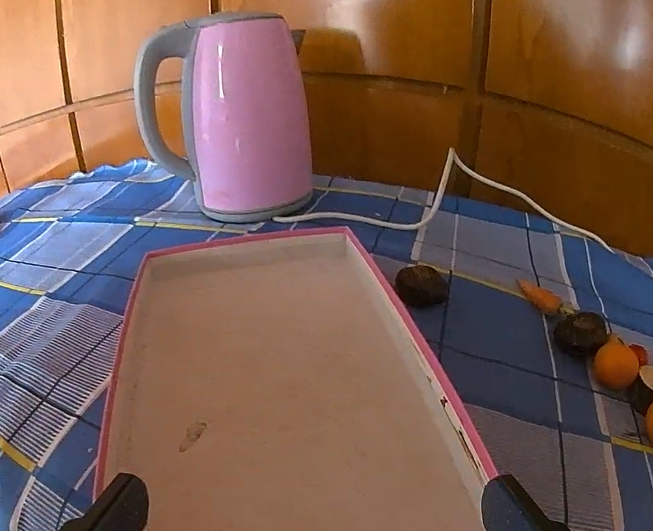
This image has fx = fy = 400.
1. Verify: the point at <383, 94> has smaller depth from the camera than the point at <363, 380>.
[A] No
[B] Yes
A
2. Verify: the pink kettle at pixel <246, 118> has smaller depth from the camera than the pink-rimmed tray at pixel <438, 373>.
[A] No
[B] Yes
A
3. Verify: the point at <163, 308> has smaller depth from the camera than the point at <330, 74>.
[A] Yes
[B] No
A
4. Verify: the point at <510, 268> has smaller depth from the camera than the point at <369, 18>.
[A] No
[B] Yes
B
5. The pink-rimmed tray at pixel <438, 373> is how far from the pink kettle at pixel <246, 118>?
[A] 32.2 centimeters
[B] 73.7 centimeters
[C] 111.5 centimeters
[D] 48.7 centimeters
A
6. I need the actual distance from the point at <330, 74> to the point at <163, 308>, not the on-screen one.
[A] 41.1 centimeters
[B] 78.3 centimeters
A
7. Quick check: how far is the point at <14, 287> from the point at <383, 94>?
[A] 53.1 centimeters
[B] 112.9 centimeters
[C] 25.0 centimeters
[D] 11.8 centimeters
A
